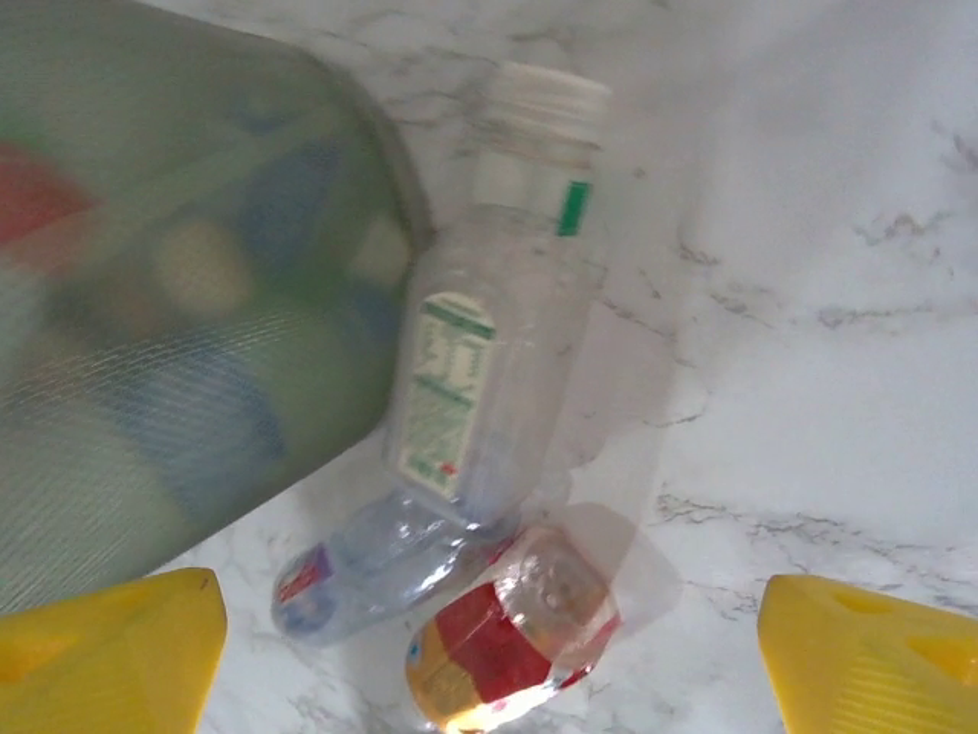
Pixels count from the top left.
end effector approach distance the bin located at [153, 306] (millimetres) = 80
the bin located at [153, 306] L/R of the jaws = left
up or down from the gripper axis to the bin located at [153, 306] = up
